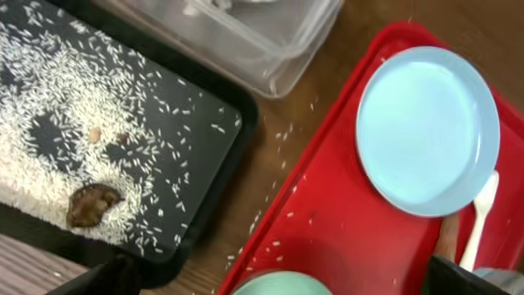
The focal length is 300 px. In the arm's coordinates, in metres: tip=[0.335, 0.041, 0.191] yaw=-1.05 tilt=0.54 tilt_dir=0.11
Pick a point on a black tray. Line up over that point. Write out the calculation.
Black tray: pixel (214, 196)
Where the gripper would land: (232, 206)
Gap right in the image ≈ -0.017 m
Gap up in the image ≈ 0.010 m
Image right, in the arm's axes = (cos(yaw), sin(yaw)) = (cos(-1.05), sin(-1.05)) = (0.498, -0.867)
Image up, in the arm's axes = (-sin(yaw), cos(yaw)) = (0.867, 0.498)
Move = gap right * image right + gap up * image up = -0.017 * (0.498, -0.867) + 0.010 * (0.867, 0.498) = (0.000, 0.020) m
Target = tip + move = (0.335, 0.041) + (0.000, 0.020) = (0.335, 0.061) m
Distance to move = sqrt(0.000^2 + 0.020^2) = 0.02000 m
Lined up before moving (within 0.02 m)? 0.02000 >= 0.02, so no
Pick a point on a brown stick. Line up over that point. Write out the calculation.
Brown stick: pixel (445, 240)
Where the gripper would land: (232, 206)
Gap right in the image ≈ 0.237 m
Gap up in the image ≈ -0.040 m
Image right, in the arm's axes = (cos(yaw), sin(yaw)) = (cos(-1.05), sin(-1.05)) = (0.498, -0.867)
Image up, in the arm's axes = (-sin(yaw), cos(yaw)) = (0.867, 0.498)
Move = gap right * image right + gap up * image up = 0.237 * (0.498, -0.867) + (-0.040) * (0.867, 0.498) = (0.083, -0.225) m
Target = tip + move = (0.335, 0.041) + (0.083, -0.225) = (0.418, -0.184) m
Distance to move = sqrt(0.083^2 + (-0.225)^2) = 0.240 m
Lined up before moving (within 0.02 m)? 0.240 >= 0.02, so no
